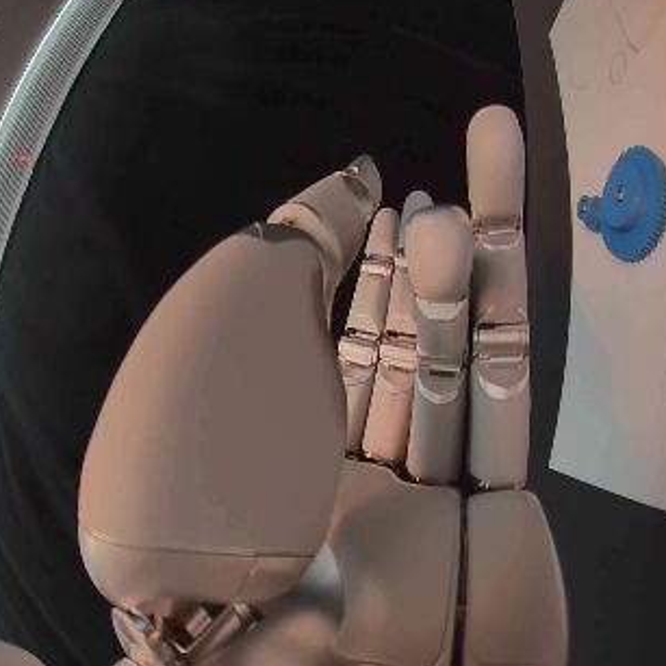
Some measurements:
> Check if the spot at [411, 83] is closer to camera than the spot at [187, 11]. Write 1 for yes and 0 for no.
1
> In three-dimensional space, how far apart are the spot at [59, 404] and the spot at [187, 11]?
About 1.146 metres
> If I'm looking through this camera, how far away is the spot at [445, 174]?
About 0.546 metres
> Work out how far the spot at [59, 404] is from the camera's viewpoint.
About 0.647 metres
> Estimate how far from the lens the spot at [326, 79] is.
About 0.598 metres
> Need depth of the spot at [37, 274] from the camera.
About 0.693 metres
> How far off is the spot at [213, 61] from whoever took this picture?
About 0.651 metres
